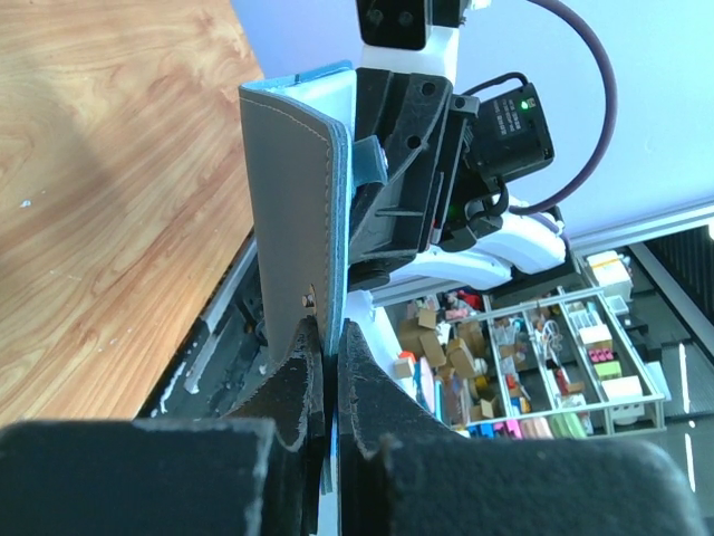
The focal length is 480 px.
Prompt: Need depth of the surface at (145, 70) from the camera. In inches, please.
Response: 15.9 inches

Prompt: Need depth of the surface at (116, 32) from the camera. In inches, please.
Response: 15.0 inches

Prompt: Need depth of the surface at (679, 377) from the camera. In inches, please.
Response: 169.6 inches

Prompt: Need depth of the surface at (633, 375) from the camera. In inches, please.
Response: 165.4 inches

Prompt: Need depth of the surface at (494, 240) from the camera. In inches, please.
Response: 19.8 inches

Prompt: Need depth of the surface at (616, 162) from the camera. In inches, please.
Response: 28.9 inches

